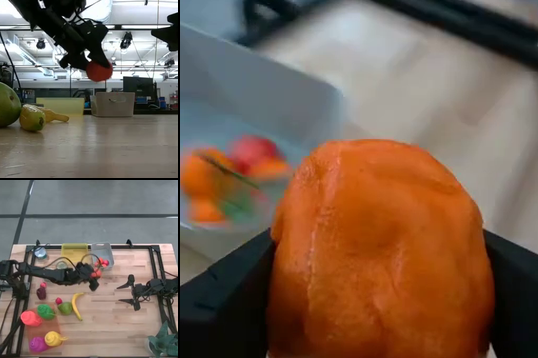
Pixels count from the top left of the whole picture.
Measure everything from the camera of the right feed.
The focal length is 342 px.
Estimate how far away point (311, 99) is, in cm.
26.3
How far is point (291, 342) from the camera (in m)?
0.076
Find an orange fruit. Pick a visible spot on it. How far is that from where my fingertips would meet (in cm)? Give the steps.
Where the fingertips would meet: pixel (377, 240), depth ~ 11.0 cm
Orange fruit: pixel (381, 255), depth ~ 7.5 cm
Ahead = object depth - fingertip depth = 7.5 - 11.0 = -3.5 cm
Right of the fingertips ~ -0.2 cm
Down from the fingertips ~ -0.2 cm
Total distance = sqrt(ahead**2 + right**2 + down**2) = sqrt((-3.5)**2 + (-0.2)**2 + (-0.2)**2) = 3.5 cm
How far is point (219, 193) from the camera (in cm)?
24.1
